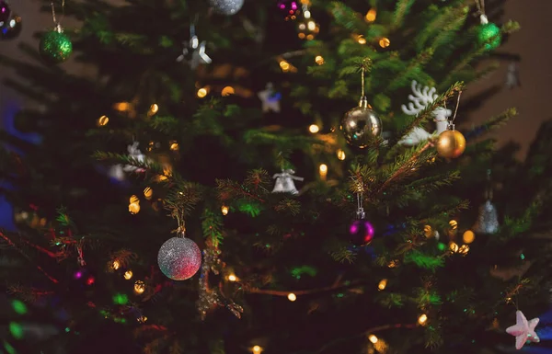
the christmas ornament at pixel (361,122) width estimate: 0.056 meters
point-to-point distance the pink ball ornament at pixel (179,258)–the christmas ornament at pixel (361,122): 0.319 meters
the pink ball ornament at pixel (179,258) - width: 0.061 meters
the christmas ornament at pixel (361,122) overall length: 0.111 meters
the green glitter ball ornament at pixel (55,46) - width: 0.050 meters
